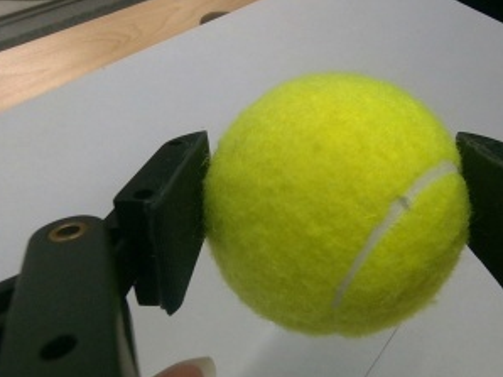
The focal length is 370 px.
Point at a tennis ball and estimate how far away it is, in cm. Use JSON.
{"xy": [338, 200], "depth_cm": 7.8}
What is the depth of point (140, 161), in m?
0.25
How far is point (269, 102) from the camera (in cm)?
9.2
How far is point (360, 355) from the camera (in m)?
0.20
